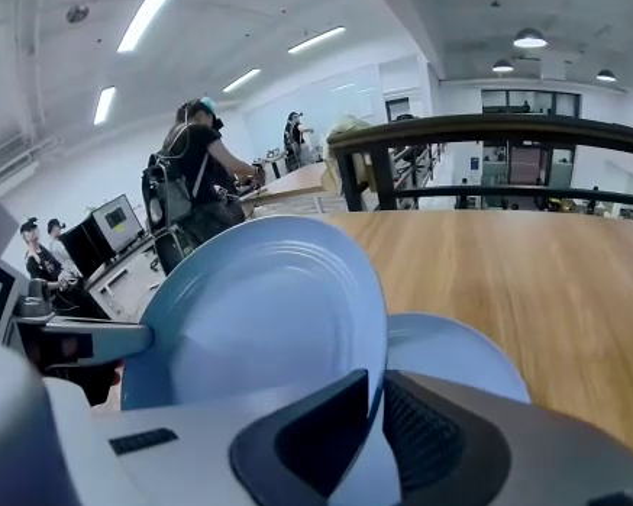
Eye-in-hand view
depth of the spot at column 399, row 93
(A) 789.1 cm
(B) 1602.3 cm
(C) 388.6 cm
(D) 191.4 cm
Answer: C
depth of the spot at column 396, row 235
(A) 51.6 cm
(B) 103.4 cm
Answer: A
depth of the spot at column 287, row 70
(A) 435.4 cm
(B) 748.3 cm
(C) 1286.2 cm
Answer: A
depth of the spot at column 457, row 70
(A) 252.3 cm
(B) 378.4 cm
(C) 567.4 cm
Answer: B
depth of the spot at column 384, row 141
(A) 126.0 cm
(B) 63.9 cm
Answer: B
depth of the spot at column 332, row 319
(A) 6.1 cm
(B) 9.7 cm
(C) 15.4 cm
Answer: C
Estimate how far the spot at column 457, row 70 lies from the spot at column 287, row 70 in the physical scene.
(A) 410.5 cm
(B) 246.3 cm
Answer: A
